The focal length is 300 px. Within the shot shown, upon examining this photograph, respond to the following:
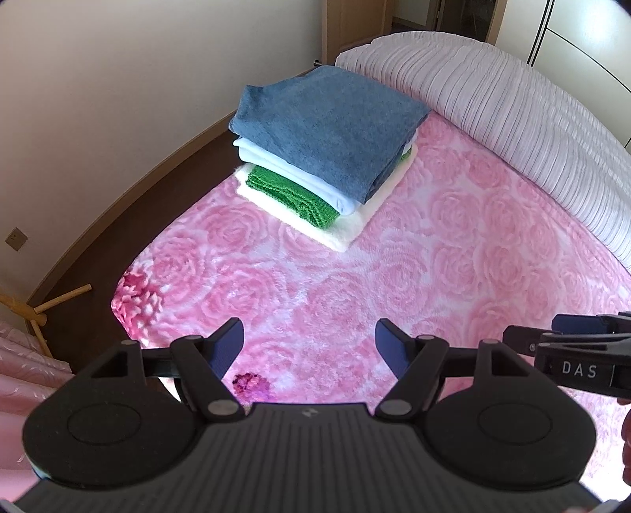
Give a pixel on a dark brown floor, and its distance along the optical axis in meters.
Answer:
[148,216], 1.159 meters

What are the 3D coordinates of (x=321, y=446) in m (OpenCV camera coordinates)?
(0.002, 0.038, 0.051)

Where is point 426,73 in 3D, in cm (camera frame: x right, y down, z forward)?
(30.1, -47.9, 62.8)

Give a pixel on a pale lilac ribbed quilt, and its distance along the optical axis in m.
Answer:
[513,118], 0.560 m

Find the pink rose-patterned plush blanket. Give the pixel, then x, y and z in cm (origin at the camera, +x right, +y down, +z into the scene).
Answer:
(355, 284), at (7.1, 4.4, 47.1)

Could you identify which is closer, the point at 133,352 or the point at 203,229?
the point at 133,352

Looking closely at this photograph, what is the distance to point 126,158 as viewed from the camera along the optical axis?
101.6 centimetres

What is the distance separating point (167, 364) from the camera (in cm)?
8.9

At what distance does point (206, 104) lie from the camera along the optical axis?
3.836ft

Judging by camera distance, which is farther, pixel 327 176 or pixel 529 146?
pixel 529 146

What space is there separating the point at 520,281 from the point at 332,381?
0.419 meters

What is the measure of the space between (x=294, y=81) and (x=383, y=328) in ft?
1.595

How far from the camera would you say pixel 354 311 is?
45.0 cm

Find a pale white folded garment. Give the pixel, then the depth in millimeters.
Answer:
(292, 174), 429 millimeters

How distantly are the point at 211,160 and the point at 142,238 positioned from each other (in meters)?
0.481

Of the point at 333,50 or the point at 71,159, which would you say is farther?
the point at 333,50

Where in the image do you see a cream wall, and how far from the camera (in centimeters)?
(118, 79), 76.2 centimeters

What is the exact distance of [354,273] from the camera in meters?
0.481

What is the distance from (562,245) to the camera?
518mm

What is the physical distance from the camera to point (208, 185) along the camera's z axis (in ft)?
4.013

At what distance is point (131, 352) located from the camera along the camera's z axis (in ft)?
0.268

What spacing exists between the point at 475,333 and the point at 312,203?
34.9cm
